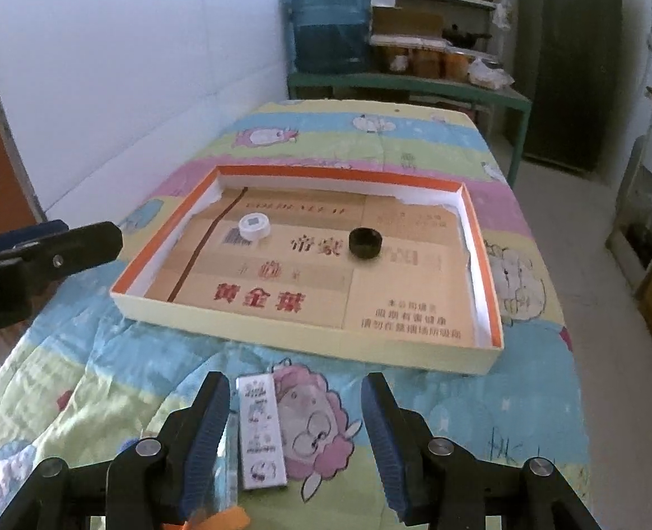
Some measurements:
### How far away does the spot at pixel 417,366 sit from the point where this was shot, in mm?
226 millimetres

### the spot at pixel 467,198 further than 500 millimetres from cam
nope

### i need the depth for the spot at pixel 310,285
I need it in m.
0.287 metres

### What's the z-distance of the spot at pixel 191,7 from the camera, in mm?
448 millimetres

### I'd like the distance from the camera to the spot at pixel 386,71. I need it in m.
1.026 metres

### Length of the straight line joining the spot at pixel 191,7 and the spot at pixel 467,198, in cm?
54.6 centimetres

